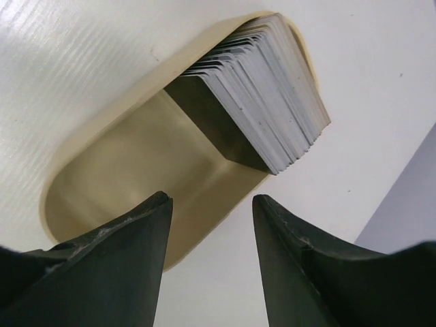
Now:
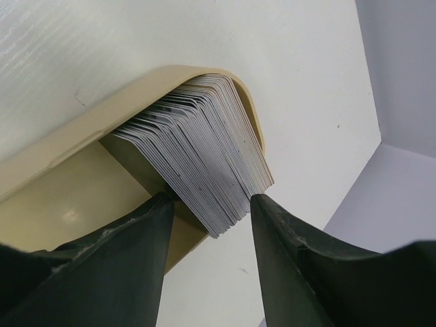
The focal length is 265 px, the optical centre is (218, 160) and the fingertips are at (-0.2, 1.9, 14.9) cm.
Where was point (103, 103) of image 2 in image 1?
[175, 55]
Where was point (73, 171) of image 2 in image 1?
[148, 119]
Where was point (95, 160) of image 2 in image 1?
[164, 109]
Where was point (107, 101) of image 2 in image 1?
[178, 53]
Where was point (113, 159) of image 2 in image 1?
[178, 108]
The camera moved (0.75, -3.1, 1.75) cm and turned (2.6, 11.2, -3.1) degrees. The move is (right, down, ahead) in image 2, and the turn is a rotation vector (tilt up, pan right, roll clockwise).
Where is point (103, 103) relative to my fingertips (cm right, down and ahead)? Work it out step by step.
Match in image 1: (175, 55)
Lens distortion: small
Corrected for the turn = (175, 55) rotated by (-2.6, -11.2, 3.1) degrees = (126, 60)
Shift in y = 60 - 103 = -43 px
Pixels from centre = 60 - 160 = -100 px
Depth = (focal length · move down - pixels from centre · move ahead) / shift = (265 · (-3.1) - (-100) · 1.75) / (-43) = (-821.5 - (-175)) / (-43) = -646.5 / (-43) = 15.0 cm
Right of the camera = (x - centre x) · depth / focal length = (103 - 218) · 15.0 / 265 = -6.5 cm
Down from the camera = (y - centre y) · depth / focal length = (103 - 160) · 15.0 / 265 = -3.2 cm
From the fingertips = (right, down, depth) - fingertips = (-6.5, -3.2, 15.0) - (-0.2, 1.9, 14.9) = (-6.3, -5.1, 0.1) cm
Between the fingers? no
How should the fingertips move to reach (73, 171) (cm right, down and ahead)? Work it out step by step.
Match in image 1: (148, 119)
Lens distortion: small
Corrected for the turn = (148, 119) rotated by (-2.6, -11.2, 3.1) degrees = (92, 123)
Shift in y = 123 - 171 = -48 px
Pixels from centre = 123 - 160 = -37 px
Depth = (focal length · move down - pixels from centre · move ahead) / shift = (265 · (-3.1) - (-37) · 1.75) / (-48) = (-821.5 - (-64.75)) / (-48) = -756.75 / (-48) = 15.8 cm
Right of the camera ≈ -8.8 cm
Down from the camera ≈ 0.7 cm
From the fingertips = (right, down, depth) - fingertips = (-8.8, 0.7, 15.8) - (-0.2, 1.9, 14.9) = (-8.6, -1.2, 0.9) cm
Between the fingers? no
